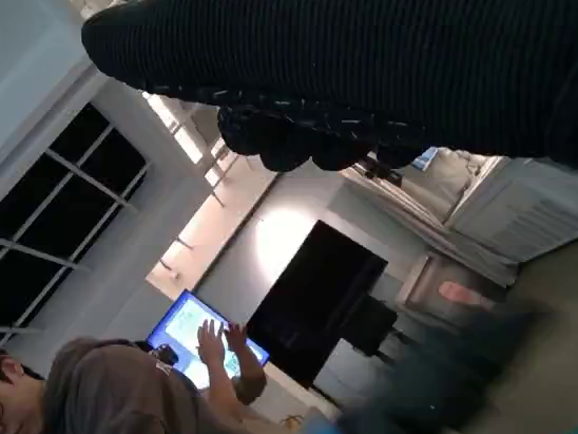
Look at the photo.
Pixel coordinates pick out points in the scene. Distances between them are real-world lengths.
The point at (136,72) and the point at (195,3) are 1.8 cm apart.
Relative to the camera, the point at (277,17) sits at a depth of 6.5 cm.
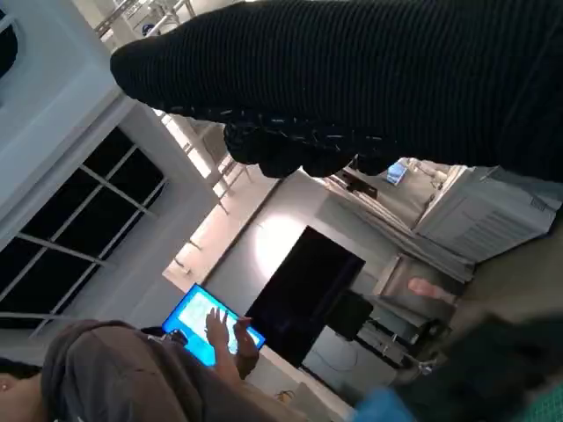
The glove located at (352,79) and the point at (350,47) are 0.5 cm apart.
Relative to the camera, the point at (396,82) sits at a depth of 6.1 cm.
